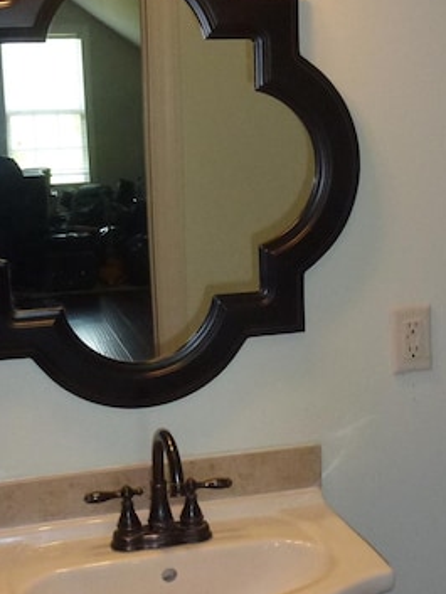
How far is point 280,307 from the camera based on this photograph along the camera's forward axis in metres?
1.66

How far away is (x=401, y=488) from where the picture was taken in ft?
5.90

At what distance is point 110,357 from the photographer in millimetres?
1617

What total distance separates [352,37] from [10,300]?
702 millimetres

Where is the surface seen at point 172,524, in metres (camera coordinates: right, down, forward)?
(-0.08, 0.36, 1.57)

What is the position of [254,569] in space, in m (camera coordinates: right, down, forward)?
(0.05, 0.44, 1.58)

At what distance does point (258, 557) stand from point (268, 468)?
0.60ft

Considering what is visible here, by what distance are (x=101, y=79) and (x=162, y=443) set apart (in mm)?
571

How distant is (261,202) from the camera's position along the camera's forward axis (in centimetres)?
168

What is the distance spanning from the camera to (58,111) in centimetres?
153

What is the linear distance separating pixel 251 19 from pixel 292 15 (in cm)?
7

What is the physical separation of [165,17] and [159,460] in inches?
27.3

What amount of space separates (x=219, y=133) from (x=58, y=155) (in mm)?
273

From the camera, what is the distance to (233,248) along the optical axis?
66.0 inches

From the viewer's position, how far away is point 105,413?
164 centimetres

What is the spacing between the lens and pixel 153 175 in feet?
5.29

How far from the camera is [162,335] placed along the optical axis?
5.43ft

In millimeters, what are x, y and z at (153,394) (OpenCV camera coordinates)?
(-113, 161, 1636)
